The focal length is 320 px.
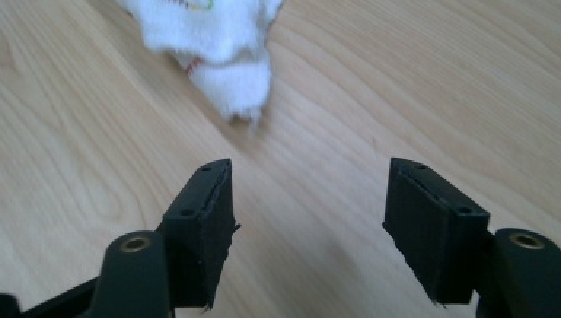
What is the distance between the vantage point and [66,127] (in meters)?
0.146

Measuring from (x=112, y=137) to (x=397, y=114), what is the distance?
0.137m

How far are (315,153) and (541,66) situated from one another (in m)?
0.146

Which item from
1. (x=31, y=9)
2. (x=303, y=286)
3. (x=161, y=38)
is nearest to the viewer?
(x=303, y=286)

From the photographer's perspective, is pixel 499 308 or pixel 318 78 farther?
pixel 318 78

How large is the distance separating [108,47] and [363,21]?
5.71 inches

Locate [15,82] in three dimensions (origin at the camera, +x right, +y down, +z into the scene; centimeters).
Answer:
(-13.1, -3.8, 15.7)

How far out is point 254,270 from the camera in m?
0.123

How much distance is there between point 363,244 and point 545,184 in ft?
0.308

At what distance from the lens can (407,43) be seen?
0.597 feet

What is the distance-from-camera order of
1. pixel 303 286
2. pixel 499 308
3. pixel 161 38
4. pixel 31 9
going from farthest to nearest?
pixel 31 9
pixel 161 38
pixel 303 286
pixel 499 308

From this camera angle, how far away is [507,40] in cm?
18.7

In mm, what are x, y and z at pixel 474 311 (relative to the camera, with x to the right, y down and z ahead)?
(71, 56, 114)

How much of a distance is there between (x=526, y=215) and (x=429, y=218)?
0.098 meters

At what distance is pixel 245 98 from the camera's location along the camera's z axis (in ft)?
0.487

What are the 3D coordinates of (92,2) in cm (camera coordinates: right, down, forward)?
(-11.0, -9.2, 18.5)

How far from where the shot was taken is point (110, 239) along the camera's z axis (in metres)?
0.125

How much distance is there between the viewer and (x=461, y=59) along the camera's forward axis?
17.8 centimetres

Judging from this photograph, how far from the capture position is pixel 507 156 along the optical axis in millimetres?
151

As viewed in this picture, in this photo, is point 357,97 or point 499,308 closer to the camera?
point 499,308

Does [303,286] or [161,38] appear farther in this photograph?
[161,38]

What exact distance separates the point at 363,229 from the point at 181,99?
0.105 metres

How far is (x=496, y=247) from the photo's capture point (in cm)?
6.4
